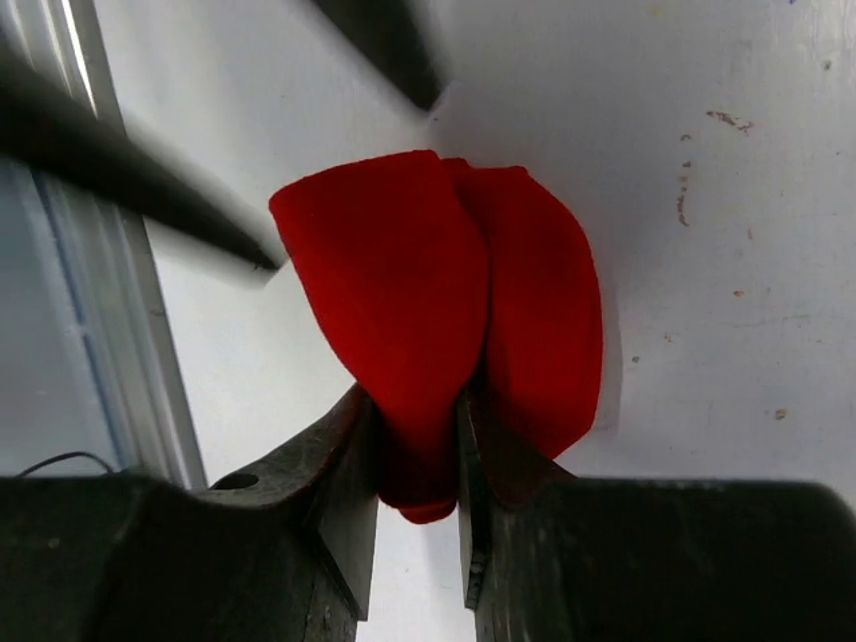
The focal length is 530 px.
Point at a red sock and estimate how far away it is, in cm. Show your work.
Location: (388, 253)
Endpoints: (341, 360), (487, 304)
Size in the image = √((487 − 341)² + (360 − 304)²) = 156 px
Actual size ≈ 3.5 cm
Distance from the camera = focal length × actual size ÷ size in the image = 530 × 3.5 ÷ 156 = 11.9 cm
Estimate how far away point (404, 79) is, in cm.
8.1
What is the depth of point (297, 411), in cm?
20.4
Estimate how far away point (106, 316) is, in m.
0.265
